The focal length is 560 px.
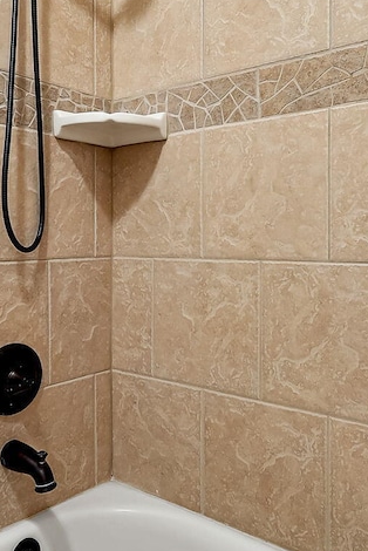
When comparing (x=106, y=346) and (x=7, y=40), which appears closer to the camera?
(x=7, y=40)

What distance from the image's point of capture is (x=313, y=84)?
116 centimetres

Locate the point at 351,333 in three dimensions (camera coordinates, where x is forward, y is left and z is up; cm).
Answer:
(113, -33, -12)

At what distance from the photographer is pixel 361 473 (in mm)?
1119

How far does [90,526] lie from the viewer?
1377mm

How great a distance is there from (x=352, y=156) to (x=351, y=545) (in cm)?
78

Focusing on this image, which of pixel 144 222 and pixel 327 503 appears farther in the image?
pixel 144 222

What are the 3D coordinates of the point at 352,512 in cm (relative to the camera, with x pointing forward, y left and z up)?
(113, -33, -48)

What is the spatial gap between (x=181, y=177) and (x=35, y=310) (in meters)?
0.48

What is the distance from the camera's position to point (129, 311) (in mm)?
1511

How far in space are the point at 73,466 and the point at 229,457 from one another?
1.39 feet

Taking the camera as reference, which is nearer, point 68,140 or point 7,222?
point 7,222

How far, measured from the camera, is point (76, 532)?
1362 mm

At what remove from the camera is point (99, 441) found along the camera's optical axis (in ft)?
5.00

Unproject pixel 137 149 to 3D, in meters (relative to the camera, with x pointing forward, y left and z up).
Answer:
(1.47, 0.12, 0.33)

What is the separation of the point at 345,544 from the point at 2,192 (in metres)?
1.02

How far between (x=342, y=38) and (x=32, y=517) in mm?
1269

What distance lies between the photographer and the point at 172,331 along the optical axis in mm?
1420

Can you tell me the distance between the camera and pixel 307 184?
1.17 m

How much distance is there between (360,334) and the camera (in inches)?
44.0

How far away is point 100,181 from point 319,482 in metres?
0.91
